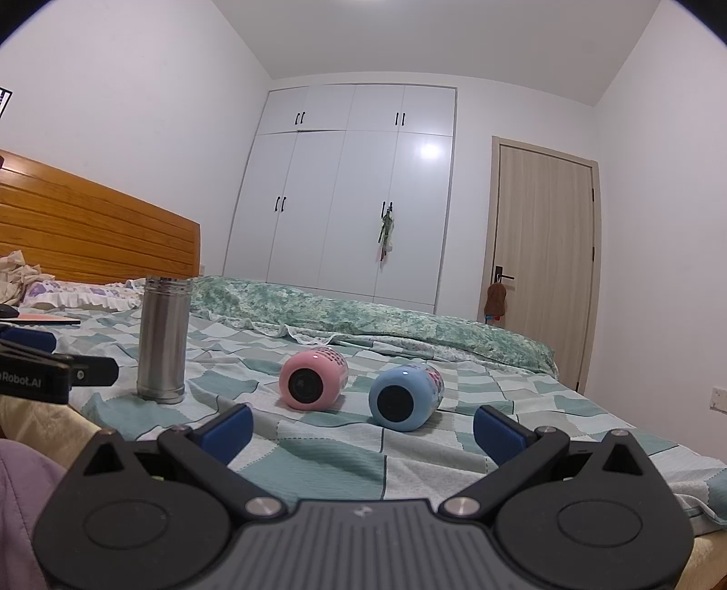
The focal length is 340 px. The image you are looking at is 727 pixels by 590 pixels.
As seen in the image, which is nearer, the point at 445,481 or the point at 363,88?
the point at 445,481

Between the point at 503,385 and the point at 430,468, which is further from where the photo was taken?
the point at 503,385

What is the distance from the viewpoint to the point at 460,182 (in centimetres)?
224.3

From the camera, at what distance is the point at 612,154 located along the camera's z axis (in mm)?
1803

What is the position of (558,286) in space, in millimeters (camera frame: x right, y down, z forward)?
(1356, -292, 2111)

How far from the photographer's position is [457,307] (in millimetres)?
2248

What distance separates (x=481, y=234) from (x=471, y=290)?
1.338 ft

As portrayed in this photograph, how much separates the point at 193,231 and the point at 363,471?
7.646ft

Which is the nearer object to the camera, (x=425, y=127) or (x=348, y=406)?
(x=348, y=406)

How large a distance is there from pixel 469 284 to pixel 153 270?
6.675ft

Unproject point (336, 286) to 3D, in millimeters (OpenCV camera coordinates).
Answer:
(-214, -291, 2399)

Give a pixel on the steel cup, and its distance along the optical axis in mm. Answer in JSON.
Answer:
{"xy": [164, 341], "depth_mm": 329}

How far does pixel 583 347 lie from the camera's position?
2069mm

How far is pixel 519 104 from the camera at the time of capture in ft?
7.013

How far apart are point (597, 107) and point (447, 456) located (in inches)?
126.84

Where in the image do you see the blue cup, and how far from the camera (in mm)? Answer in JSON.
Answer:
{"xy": [405, 398], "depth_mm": 389}

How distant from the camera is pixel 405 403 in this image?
0.388 m

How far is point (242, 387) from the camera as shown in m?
0.458

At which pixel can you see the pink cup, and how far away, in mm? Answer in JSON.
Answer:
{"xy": [312, 379], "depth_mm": 410}

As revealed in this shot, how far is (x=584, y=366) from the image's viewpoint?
2.070 metres
